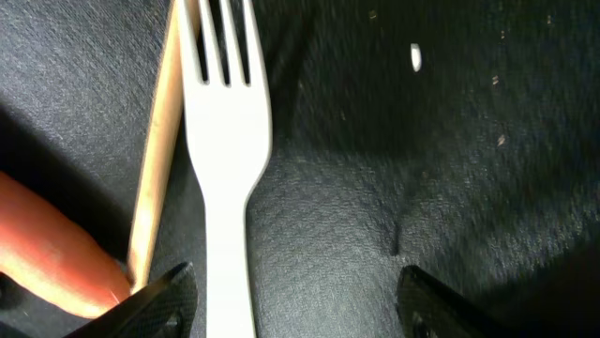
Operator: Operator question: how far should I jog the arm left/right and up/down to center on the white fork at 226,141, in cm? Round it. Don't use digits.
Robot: left by two centimetres / up by four centimetres
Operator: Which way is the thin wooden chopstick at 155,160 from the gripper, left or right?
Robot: left
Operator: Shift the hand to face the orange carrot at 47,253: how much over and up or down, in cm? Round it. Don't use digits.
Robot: left by eight centimetres / up by one centimetre
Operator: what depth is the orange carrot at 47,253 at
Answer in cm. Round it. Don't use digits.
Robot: ten centimetres
